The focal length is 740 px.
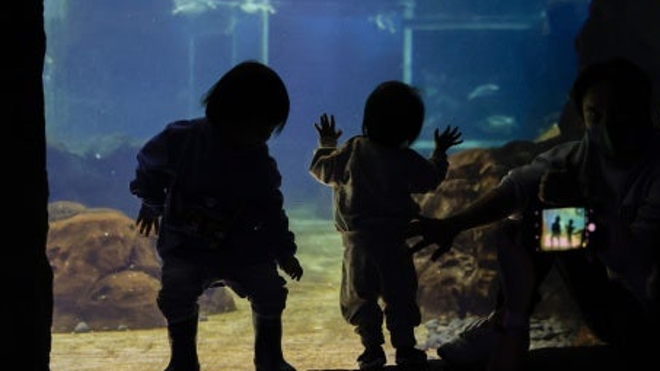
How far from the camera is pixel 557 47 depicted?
2296 cm

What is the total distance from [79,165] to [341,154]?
25.0 meters

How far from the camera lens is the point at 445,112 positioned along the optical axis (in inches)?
1701

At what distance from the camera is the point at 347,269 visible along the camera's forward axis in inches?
155

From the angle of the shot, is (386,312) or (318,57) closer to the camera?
(386,312)

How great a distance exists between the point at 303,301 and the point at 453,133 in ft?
28.4

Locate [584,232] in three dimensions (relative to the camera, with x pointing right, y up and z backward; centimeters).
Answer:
(101, -18, -287)

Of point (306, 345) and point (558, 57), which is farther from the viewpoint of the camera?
point (558, 57)

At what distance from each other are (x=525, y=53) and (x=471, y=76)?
357 inches

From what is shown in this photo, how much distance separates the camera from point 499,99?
37913mm

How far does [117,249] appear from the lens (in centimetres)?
1256

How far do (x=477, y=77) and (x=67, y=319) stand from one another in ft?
119

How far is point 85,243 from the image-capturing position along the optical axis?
41.1 feet

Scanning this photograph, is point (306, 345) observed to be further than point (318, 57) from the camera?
No

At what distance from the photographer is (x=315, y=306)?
38.8 feet

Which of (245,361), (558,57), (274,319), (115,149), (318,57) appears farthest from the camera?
(318,57)

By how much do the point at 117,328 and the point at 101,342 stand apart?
38.3 inches

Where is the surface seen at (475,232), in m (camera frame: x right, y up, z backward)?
(2.15, -0.69, -10.81)

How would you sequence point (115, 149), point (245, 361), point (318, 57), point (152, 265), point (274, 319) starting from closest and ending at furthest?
point (274, 319) → point (245, 361) → point (152, 265) → point (115, 149) → point (318, 57)

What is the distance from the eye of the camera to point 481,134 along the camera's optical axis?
116 ft

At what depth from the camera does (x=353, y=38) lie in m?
57.1

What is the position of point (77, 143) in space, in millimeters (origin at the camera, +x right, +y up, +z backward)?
(-11533, 1927, -35202)

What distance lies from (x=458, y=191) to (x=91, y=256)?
239 inches
